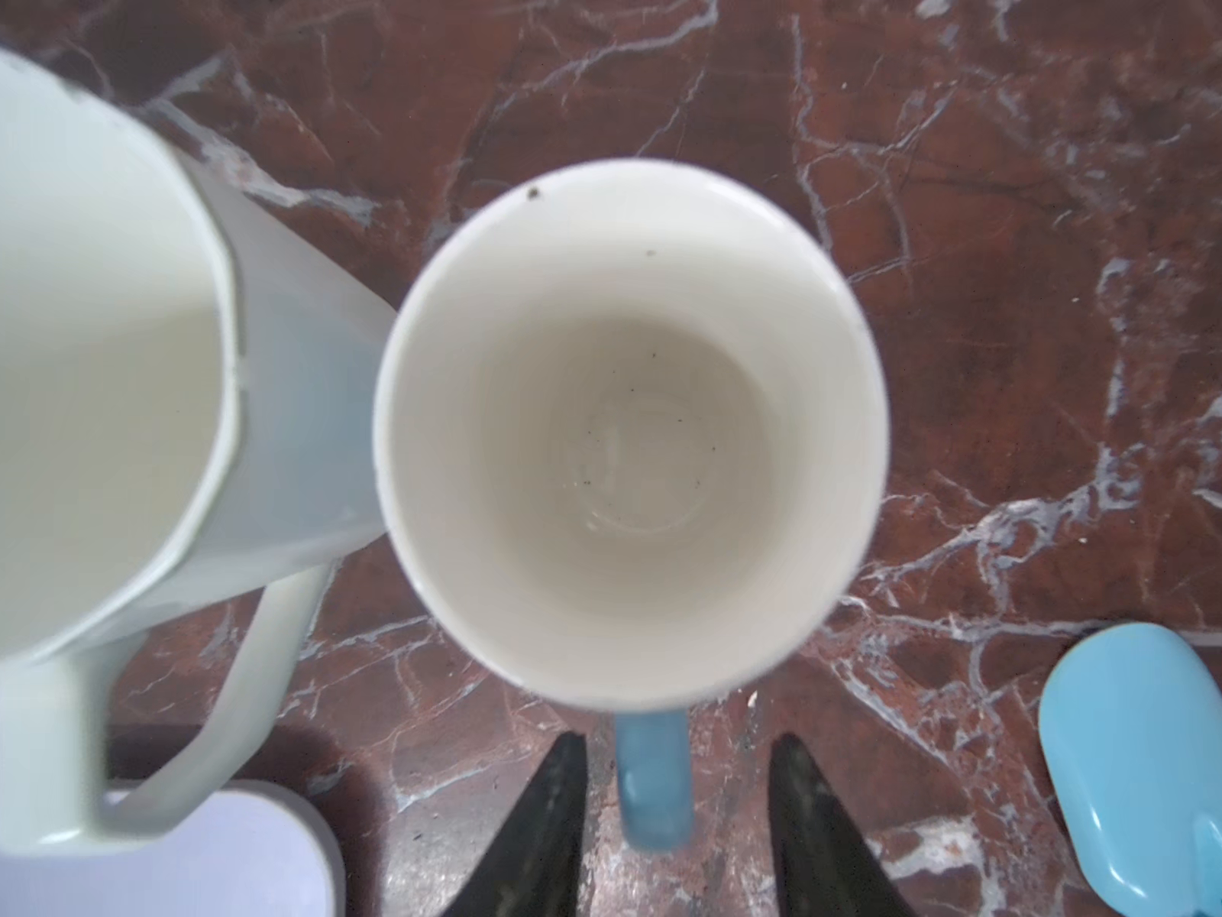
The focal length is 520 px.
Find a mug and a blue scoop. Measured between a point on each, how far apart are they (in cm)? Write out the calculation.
Mug: pixel (651, 488), depth ~ 17.6 cm
Blue scoop: pixel (1160, 794), depth ~ 17.7 cm
Gap across the image ~ 20.1 cm
Depth gap = 17.7 - 17.6 = 0.1 cm
Total distance = sqrt(gap across the image**2 + depth gap**2) = sqrt(20.1**2 + 0.1**2) = 20.1 cm
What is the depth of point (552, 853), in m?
0.069
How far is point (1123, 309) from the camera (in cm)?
19.4
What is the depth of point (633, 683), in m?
0.083
